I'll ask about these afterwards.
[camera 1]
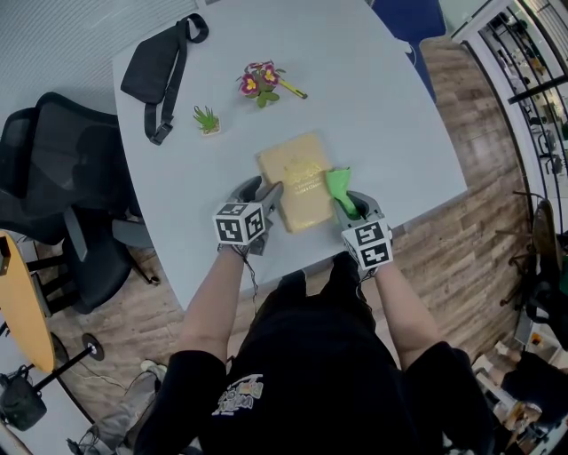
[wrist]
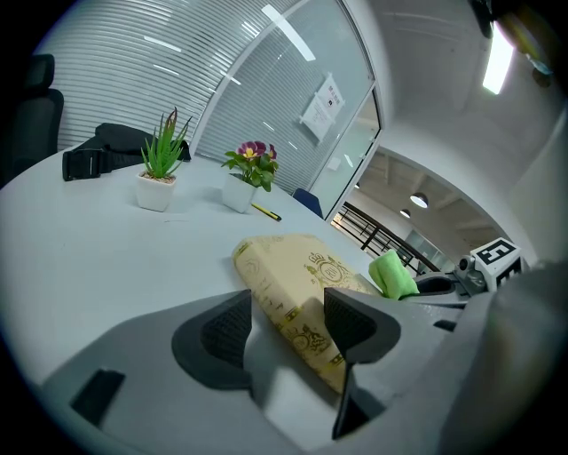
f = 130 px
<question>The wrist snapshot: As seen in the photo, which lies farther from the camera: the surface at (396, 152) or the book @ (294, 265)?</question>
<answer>surface at (396, 152)</answer>
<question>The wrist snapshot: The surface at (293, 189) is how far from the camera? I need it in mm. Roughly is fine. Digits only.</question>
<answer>1203</answer>
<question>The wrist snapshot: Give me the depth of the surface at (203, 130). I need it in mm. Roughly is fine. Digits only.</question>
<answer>515</answer>
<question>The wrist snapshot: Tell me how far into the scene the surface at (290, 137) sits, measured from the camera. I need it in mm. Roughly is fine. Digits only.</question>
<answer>851</answer>
